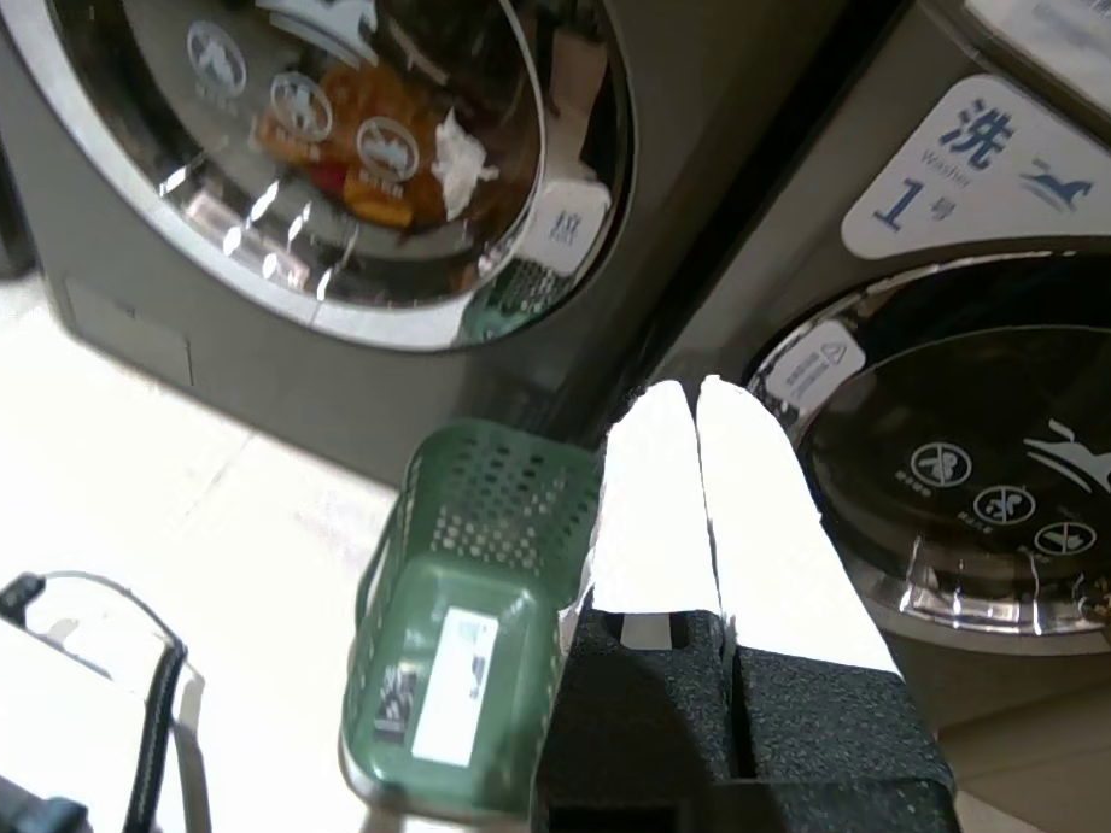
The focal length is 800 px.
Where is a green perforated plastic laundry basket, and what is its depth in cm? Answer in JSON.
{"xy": [467, 592], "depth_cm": 108.1}
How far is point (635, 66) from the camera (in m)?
0.557
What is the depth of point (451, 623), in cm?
104.7
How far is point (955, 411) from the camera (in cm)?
67.7
